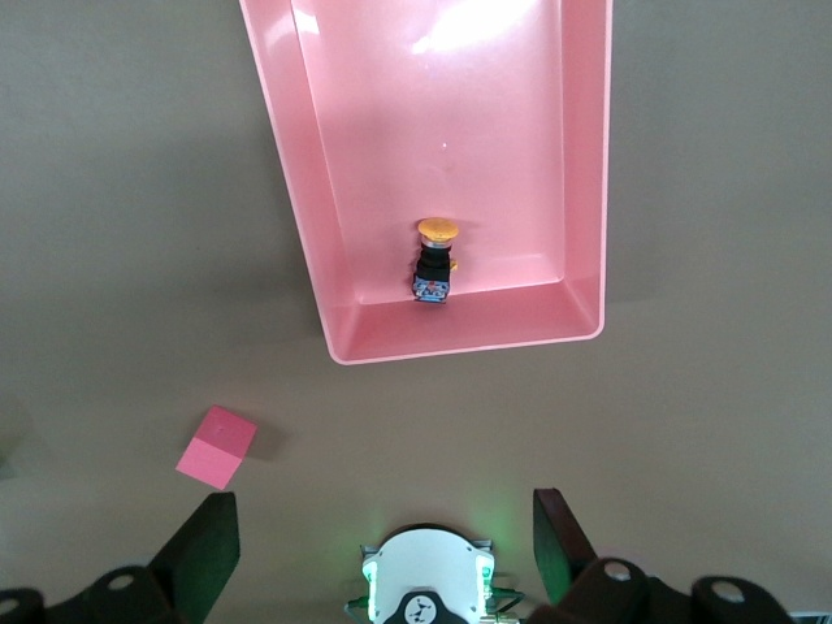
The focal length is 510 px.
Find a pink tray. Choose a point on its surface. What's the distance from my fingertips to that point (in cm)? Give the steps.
Where the fingertips would meet: pixel (385, 497), depth ≈ 16.4 cm
Pink tray: pixel (460, 111), depth ≈ 44.3 cm
Forward = object depth - fingertip depth = 44.3 - 16.4 = 27.9 cm
Right of the fingertips ≈ 4.8 cm
Down from the fingertips ≈ -23.9 cm
Straight-line distance = sqrt(forward^2 + right^2 + down^2) = sqrt(27.9^2 + 4.8^2 + (-23.9)^2) = 37.0 cm
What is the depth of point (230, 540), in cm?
14.5
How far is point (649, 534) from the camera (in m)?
0.691
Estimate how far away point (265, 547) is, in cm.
72.5
